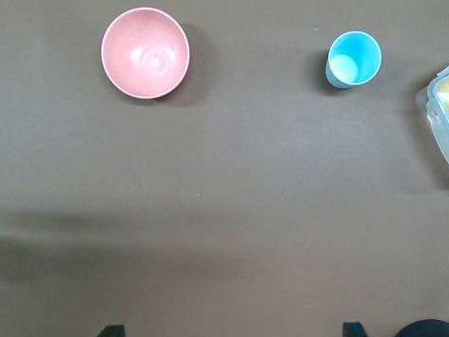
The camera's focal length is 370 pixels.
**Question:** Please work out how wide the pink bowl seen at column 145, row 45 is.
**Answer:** ~13 cm.

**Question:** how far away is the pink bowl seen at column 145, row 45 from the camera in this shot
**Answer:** ~58 cm.

